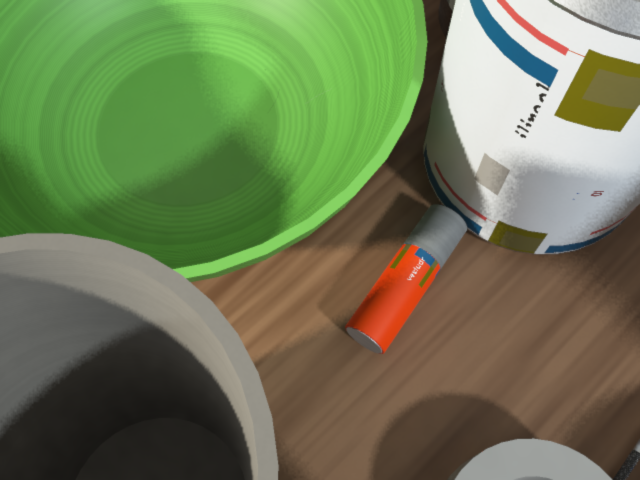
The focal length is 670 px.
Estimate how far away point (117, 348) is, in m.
0.152
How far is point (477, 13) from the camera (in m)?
0.155
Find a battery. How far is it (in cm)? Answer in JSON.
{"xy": [406, 279], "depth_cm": 20.5}
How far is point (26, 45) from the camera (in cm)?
23.5
